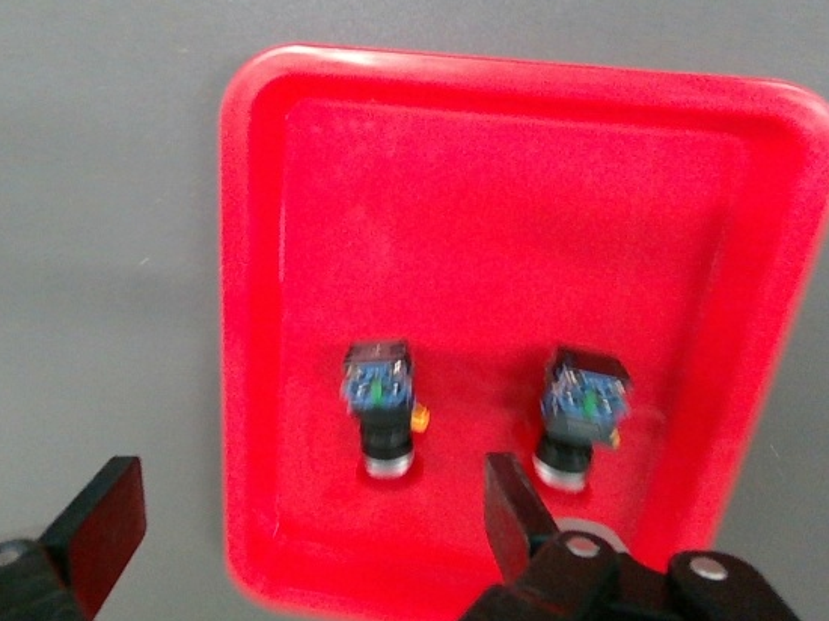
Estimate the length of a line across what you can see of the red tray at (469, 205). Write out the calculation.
Physical size ≈ 26.7 cm
Opposite edges: (222, 328), (776, 361)
Size in pixels = sqrt((776 - 222)^2 + (361 - 328)^2) = 555 px
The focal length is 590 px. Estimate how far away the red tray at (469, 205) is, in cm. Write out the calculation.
Distance = focal length * physical size / size in pixels = 590 * 26.7 / 555 = 28.4 cm
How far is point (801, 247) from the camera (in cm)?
25.0
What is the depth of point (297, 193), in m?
0.301
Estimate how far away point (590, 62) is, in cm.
26.2
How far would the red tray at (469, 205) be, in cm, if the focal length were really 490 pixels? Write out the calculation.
Distance = focal length * physical size / size in pixels = 490 * 26.7 / 555 = 23.6 cm
